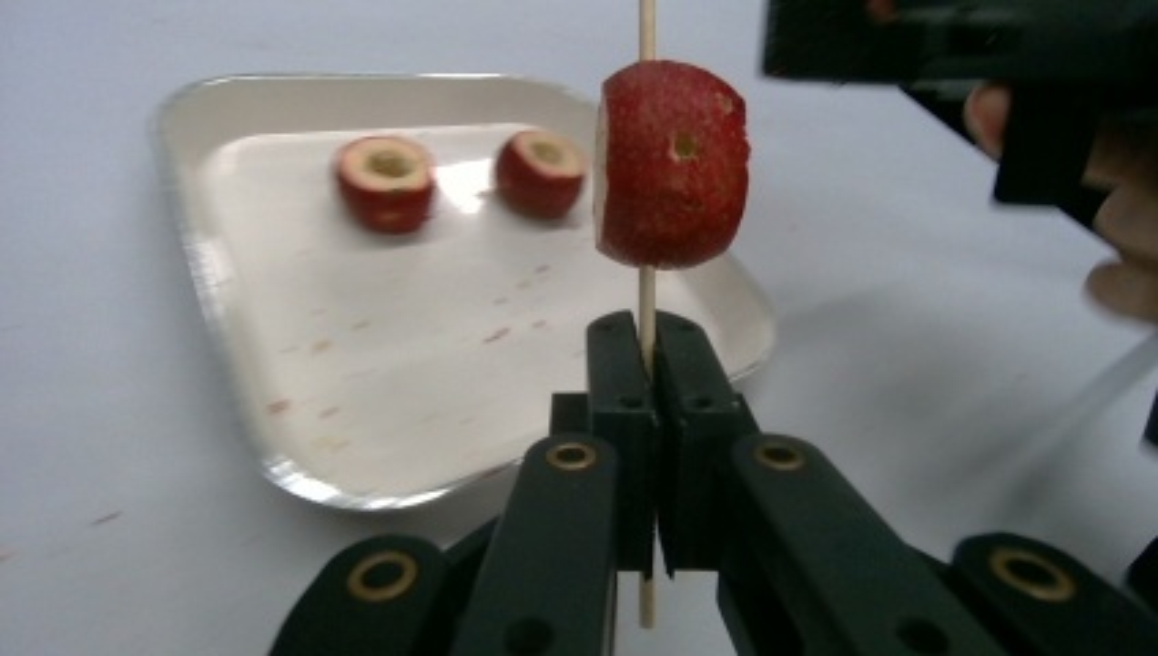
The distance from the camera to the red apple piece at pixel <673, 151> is 95 mm.
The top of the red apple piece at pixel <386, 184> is 22 mm above the table.
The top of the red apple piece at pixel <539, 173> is 24 mm above the table.
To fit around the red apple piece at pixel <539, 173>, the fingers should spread 28 mm.
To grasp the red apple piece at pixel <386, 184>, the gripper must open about 26 mm.
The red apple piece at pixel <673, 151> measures 25 mm across.
